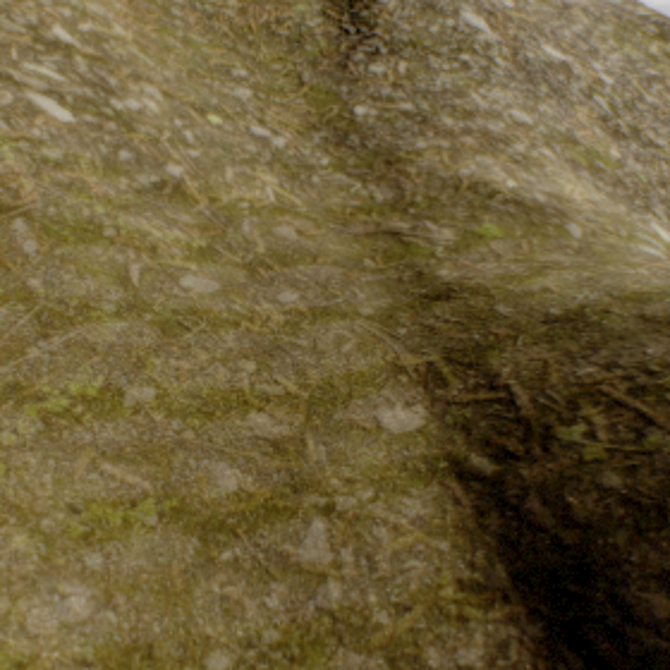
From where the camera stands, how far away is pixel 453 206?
27181 millimetres

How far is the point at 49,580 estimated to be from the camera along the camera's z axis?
43.9ft

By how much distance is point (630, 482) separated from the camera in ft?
51.9

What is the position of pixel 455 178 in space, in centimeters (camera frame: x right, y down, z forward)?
(417, -559, 2868)

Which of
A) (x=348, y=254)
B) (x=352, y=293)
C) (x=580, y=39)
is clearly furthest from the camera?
(x=580, y=39)

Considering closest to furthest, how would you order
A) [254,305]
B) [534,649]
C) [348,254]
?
[534,649] < [254,305] < [348,254]

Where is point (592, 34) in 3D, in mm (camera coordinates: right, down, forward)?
(14137, -16795, 46117)

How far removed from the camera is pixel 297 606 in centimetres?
1460

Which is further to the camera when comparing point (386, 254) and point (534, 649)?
point (386, 254)

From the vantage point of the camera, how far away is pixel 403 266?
79.9 feet

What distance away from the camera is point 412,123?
3180 cm

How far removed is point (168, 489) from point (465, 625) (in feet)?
21.2

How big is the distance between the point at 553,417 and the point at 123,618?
10.2 m

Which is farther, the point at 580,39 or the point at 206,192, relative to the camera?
the point at 580,39

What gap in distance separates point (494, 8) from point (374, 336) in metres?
27.8

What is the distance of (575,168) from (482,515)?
2181 cm

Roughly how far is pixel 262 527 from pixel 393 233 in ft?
42.6

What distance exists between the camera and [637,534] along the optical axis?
49.3 ft

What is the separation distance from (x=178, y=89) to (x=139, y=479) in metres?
18.7

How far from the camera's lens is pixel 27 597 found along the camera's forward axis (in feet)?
42.6

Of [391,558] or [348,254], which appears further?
[348,254]

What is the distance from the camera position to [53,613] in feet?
42.6

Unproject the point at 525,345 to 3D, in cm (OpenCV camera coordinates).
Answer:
(460, 32, 1975)
